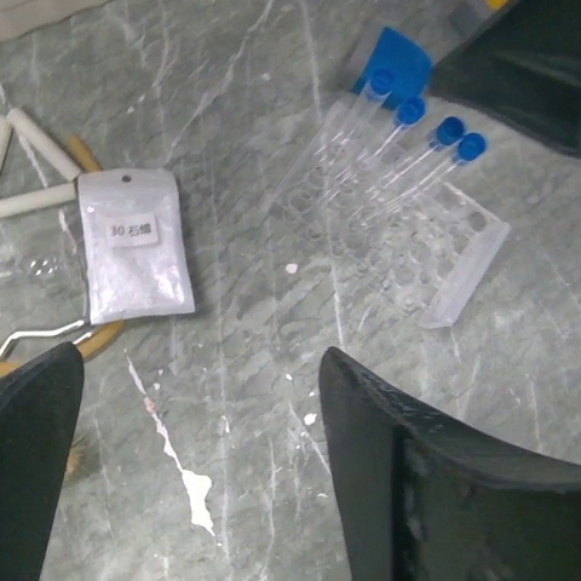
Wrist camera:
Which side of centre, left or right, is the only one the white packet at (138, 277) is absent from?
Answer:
right
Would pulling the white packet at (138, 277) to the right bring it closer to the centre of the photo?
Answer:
yes
